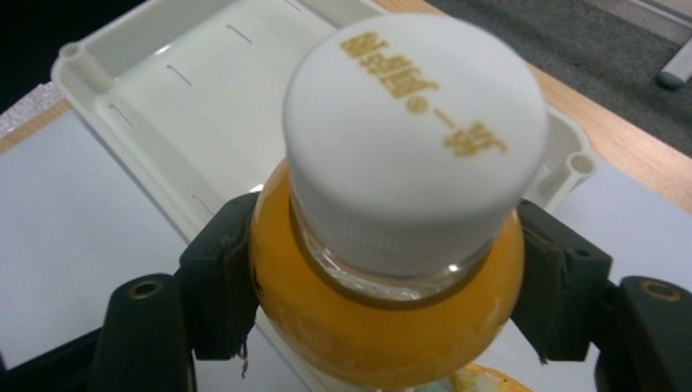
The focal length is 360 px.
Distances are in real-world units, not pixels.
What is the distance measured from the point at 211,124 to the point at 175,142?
0.029m

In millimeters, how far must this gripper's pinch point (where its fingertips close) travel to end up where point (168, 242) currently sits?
175

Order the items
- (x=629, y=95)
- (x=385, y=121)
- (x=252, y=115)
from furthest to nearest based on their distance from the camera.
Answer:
(x=629, y=95), (x=252, y=115), (x=385, y=121)

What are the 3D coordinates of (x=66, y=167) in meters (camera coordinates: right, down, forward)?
(-0.205, -0.021, 0.259)

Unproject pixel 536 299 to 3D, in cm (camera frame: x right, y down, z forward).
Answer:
(4.2, 2.3, 7.8)

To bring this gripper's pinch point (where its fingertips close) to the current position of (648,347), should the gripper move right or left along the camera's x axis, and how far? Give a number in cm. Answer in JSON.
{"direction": "right", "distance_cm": 3.7}

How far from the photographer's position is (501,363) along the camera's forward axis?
19.6 cm

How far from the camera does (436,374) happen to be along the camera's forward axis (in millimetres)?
70

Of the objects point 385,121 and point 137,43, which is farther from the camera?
point 137,43

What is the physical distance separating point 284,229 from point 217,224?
0.019 meters

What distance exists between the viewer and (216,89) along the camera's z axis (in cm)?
28.2

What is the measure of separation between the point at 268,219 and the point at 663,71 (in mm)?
1382

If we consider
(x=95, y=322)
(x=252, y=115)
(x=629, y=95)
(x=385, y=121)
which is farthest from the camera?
(x=629, y=95)

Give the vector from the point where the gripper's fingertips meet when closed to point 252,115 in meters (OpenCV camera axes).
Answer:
(-0.080, -0.068, 0.159)

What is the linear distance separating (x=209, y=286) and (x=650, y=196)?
11.12 inches

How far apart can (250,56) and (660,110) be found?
1.217 metres

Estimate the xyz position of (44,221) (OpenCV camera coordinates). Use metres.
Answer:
(-0.207, 0.018, 0.242)

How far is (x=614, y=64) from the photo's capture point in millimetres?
1079

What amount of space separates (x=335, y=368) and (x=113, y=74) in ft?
1.019

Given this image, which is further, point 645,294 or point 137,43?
point 137,43

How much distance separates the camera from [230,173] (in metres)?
0.252

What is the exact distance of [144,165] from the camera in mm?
248

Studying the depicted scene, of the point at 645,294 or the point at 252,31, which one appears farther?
the point at 252,31

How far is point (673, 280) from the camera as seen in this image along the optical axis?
211mm

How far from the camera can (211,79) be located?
28.7 cm

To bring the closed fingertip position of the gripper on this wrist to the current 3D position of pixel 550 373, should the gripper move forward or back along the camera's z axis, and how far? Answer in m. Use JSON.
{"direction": "forward", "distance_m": 0.080}

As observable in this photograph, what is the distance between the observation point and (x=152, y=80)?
28.7 centimetres
